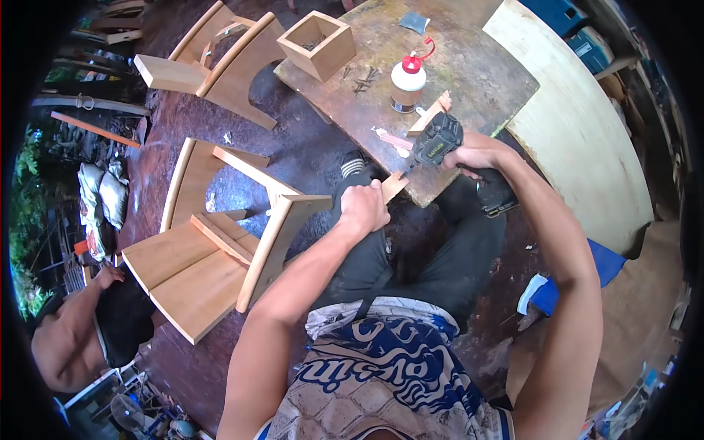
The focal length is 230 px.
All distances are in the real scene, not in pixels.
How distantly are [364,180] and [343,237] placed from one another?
0.740 feet

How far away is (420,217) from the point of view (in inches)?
40.78

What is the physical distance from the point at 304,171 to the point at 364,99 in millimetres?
653

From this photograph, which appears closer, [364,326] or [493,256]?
[364,326]

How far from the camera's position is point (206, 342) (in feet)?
4.869

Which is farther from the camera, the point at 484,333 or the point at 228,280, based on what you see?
the point at 484,333

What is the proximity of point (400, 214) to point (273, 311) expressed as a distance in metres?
0.834

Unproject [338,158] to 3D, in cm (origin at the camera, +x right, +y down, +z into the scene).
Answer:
(-7.9, -35.2, 105.6)

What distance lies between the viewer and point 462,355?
3.696 ft

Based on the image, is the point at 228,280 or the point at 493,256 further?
the point at 228,280

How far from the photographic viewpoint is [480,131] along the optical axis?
0.481 m

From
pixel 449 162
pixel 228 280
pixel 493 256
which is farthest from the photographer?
pixel 228 280

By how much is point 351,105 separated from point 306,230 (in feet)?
2.355

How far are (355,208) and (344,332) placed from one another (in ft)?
0.783

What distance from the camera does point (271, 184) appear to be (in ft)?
2.263

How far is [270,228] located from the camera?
531 millimetres

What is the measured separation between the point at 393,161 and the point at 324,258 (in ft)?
0.994

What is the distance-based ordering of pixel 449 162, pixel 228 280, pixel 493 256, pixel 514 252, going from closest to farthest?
pixel 449 162, pixel 493 256, pixel 228 280, pixel 514 252

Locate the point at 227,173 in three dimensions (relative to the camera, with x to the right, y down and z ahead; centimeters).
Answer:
(-77.2, -35.0, 117.8)

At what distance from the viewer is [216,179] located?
3.926 feet

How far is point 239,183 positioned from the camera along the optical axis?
1.170 m

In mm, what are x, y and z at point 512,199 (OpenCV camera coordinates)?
(290, -57, 336)

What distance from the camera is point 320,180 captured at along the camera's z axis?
109.2cm
